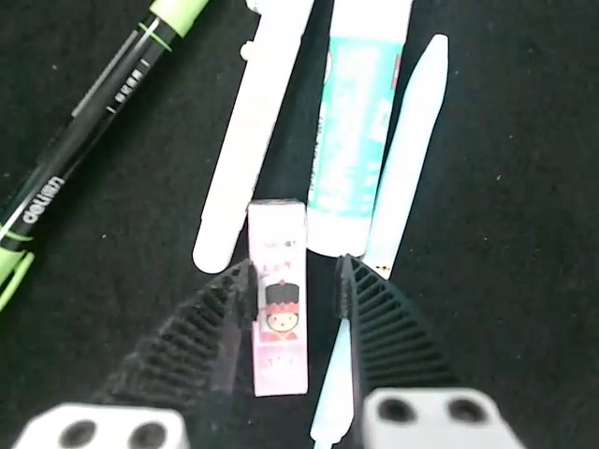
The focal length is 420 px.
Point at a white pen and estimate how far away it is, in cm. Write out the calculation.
Location: (425, 91)
Edge pixels: (389, 149), (424, 159)
Apparent size = √((424 - 389)² + (159 - 149)²) = 36 px
Physical size ≈ 1.1 cm
Depth = focal length × physical size / apparent size = 420 × 1.1 / 36 = 12.8 cm
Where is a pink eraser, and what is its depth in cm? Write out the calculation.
Location: (277, 220)
Edge pixels: (276, 200), (279, 395)
Apparent size = √((279 - 276)² + (395 - 200)²) = 195 px
Physical size ≈ 6.1 cm
Depth = focal length × physical size / apparent size = 420 × 6.1 / 195 = 13.1 cm
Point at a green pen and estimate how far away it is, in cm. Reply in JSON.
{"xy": [167, 23], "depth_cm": 11.4}
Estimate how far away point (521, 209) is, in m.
0.139
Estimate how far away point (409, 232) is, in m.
0.136
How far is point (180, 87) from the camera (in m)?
0.120
